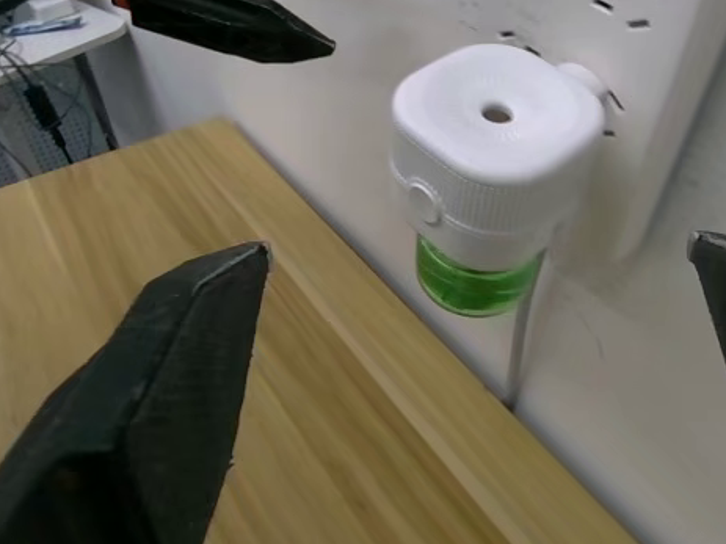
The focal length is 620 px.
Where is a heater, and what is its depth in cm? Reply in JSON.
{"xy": [494, 143], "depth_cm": 16.5}
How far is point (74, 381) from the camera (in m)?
0.06
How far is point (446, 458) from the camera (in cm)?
37.6
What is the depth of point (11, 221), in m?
0.57
